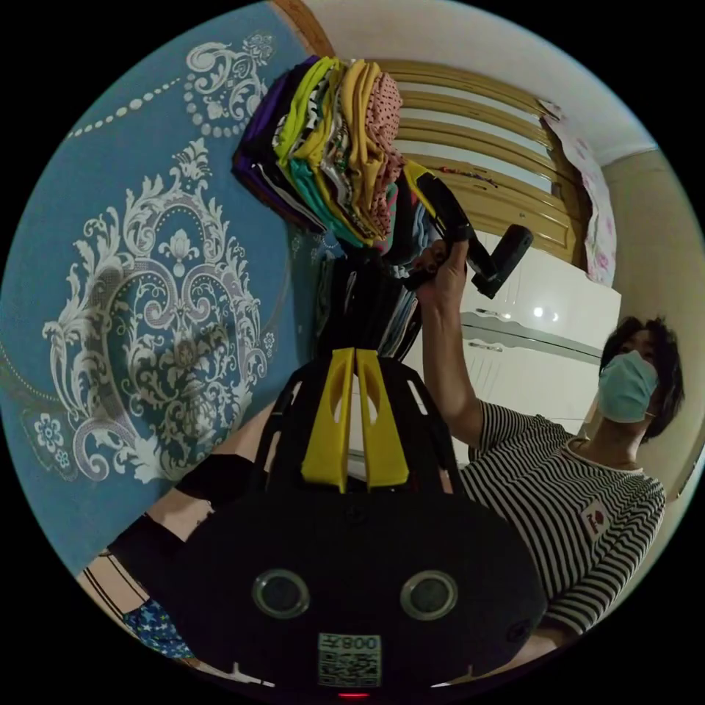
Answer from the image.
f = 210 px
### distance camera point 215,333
11.9 cm

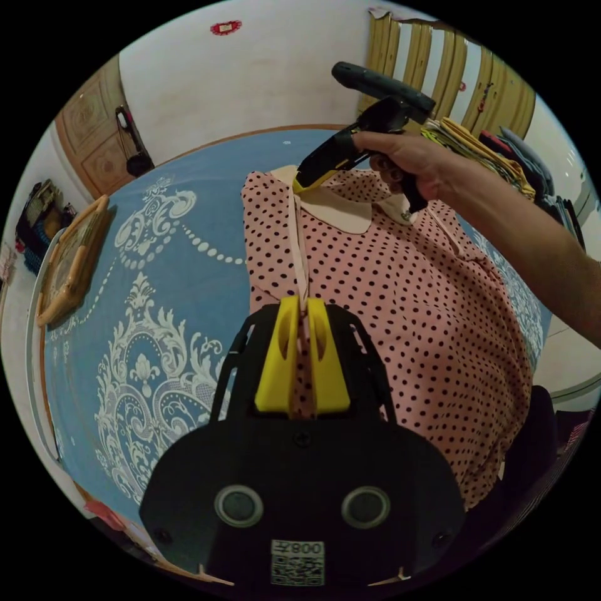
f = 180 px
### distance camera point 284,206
29.1 cm

